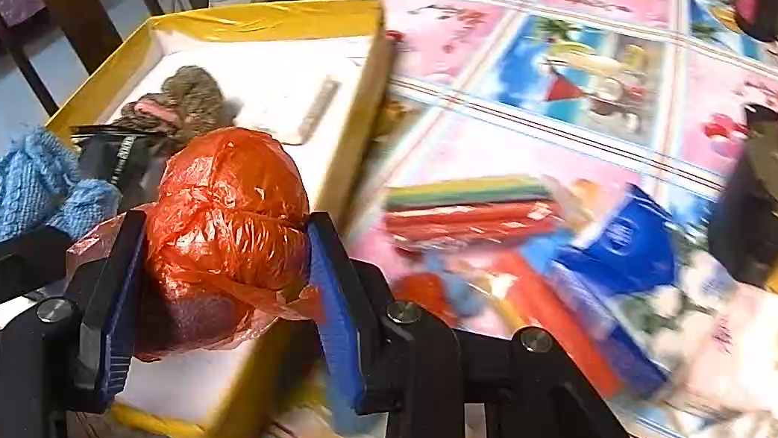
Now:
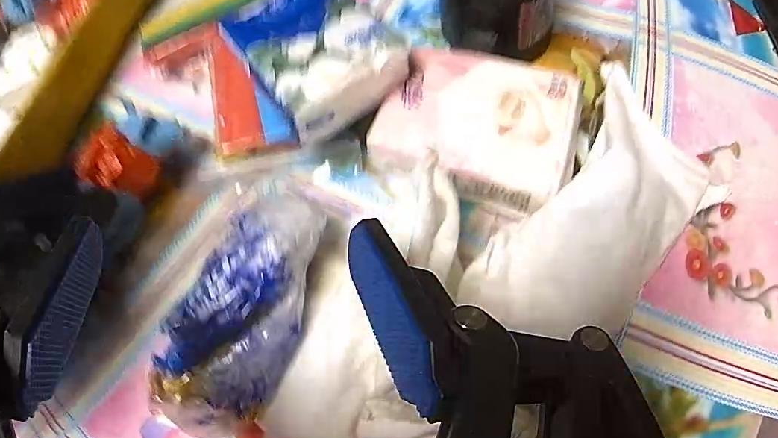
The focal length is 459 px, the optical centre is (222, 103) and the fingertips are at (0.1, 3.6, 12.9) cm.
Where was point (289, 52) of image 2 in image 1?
[658, 307]
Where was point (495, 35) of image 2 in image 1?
[767, 265]
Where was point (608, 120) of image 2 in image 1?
out of view
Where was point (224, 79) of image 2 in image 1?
[549, 308]
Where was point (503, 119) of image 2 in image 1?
out of view
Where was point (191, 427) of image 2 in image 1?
out of view
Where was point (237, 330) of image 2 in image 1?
out of view
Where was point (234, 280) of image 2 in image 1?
out of view
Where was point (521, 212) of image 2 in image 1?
out of view
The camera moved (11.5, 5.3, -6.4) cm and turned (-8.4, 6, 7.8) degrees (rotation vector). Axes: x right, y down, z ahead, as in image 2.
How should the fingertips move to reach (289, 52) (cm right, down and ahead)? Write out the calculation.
Match in image 1: (658, 307)
Lens distortion: too large to triangulate
Depth ≈ 17.6 cm
Right of the camera = (x − centre x) × depth ÷ focal length = (289 − 222) × 17.6 ÷ 459 = 2.6 cm
Down from the camera = (y − centre y) × depth ÷ focal length = (52 − 103) × 17.6 ÷ 459 = -2.0 cm
Offset = (right, down, depth) − fingertips = (2.6, -2.0, 17.6) − (0.1, 3.6, 12.9) = (2.5, -5.6, 4.7) cm
Between the fingers? no
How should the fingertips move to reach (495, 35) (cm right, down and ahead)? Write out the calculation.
Match in image 1: (767, 265)
Lens distortion: too large to triangulate
Depth ≈ 16.6 cm
Right of the camera ≈ 11.4 cm
Down from the camera ≈ -2.8 cm
Offset = (right, down, depth) − fingertips = (11.4, -2.8, 16.6) − (0.1, 3.6, 12.9) = (11.3, -6.4, 3.7) cm
Between the fingers? no
